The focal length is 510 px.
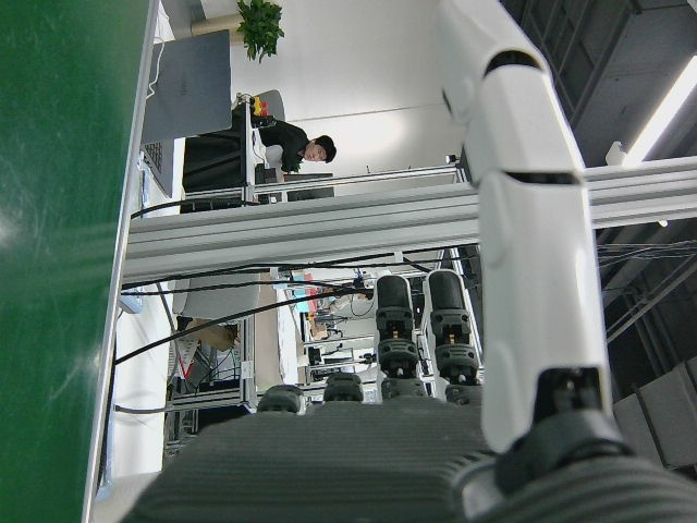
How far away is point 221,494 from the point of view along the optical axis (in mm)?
90

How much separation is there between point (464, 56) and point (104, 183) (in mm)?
283

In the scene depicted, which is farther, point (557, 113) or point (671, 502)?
point (557, 113)

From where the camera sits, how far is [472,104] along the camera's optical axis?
117mm

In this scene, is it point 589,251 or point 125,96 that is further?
point 125,96

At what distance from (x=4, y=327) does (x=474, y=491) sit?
0.21m

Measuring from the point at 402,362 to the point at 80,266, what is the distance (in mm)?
193

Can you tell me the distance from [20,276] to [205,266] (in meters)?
0.29

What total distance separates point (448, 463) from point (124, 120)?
37.4 centimetres

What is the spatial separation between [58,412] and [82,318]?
0.06 m

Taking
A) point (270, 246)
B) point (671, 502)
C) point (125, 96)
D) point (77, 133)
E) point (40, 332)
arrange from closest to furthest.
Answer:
point (671, 502), point (40, 332), point (77, 133), point (125, 96), point (270, 246)

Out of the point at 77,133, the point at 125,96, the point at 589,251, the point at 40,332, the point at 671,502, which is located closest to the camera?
the point at 671,502

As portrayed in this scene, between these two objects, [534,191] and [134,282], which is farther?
[134,282]

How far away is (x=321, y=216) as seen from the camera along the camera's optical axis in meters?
0.53

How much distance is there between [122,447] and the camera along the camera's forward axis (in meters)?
0.94

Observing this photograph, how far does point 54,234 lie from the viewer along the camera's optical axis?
26.4 centimetres

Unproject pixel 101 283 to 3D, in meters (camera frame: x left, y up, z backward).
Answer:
(0.154, -0.012, -0.314)

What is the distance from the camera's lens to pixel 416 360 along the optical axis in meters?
0.23

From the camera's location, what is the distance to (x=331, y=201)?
0.54m

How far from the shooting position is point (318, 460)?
99mm

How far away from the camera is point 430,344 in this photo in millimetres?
259

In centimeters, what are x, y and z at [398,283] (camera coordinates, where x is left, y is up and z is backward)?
(-2.5, -1.0, -26.8)

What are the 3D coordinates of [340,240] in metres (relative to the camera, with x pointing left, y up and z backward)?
(0.010, 0.026, -0.521)
